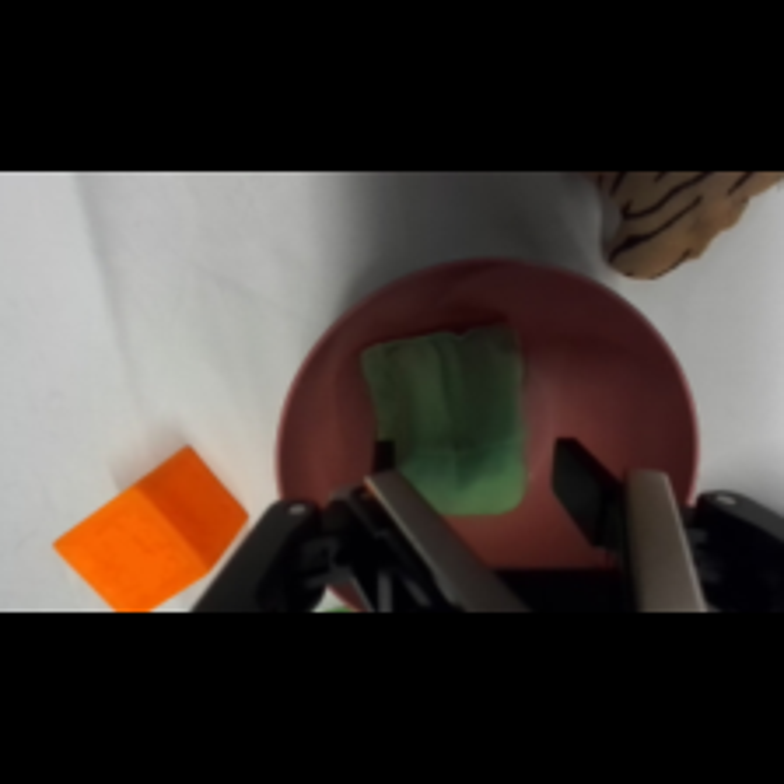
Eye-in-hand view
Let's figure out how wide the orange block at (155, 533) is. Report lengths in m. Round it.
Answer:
0.05 m
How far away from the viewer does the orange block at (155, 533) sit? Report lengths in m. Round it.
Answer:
0.20 m
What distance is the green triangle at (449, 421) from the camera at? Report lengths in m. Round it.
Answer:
0.19 m
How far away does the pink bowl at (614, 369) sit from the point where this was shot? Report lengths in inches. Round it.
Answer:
8 in
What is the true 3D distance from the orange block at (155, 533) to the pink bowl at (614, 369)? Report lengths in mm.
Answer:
229 mm
